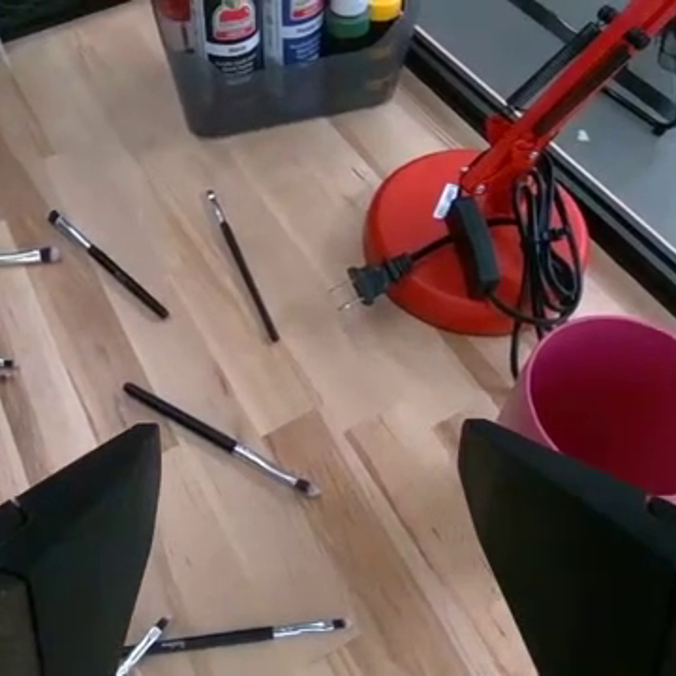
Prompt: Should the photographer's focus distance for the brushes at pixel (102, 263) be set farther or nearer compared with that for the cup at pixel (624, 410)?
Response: Farther

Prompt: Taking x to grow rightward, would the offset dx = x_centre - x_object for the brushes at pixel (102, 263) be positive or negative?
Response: Positive

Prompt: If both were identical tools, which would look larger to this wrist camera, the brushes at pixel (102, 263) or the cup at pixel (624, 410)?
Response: The cup

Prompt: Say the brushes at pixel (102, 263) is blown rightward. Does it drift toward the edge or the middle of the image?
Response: The middle

